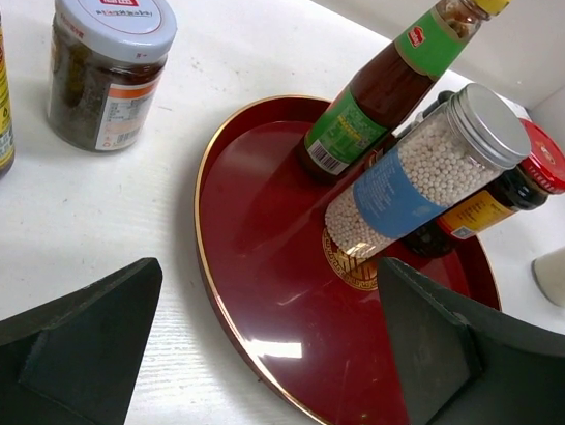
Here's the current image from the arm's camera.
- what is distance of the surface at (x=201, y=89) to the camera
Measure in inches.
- Its depth is about 13.9 inches.
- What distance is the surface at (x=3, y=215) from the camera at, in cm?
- I'd estimate 22.3 centimetres.
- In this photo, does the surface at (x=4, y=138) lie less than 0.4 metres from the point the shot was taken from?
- yep
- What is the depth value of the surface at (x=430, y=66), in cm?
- 27.1 centimetres, roughly.
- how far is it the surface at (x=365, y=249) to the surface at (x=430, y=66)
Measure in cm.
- Roughly 14.1 centimetres.
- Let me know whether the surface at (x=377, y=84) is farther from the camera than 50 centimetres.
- nope
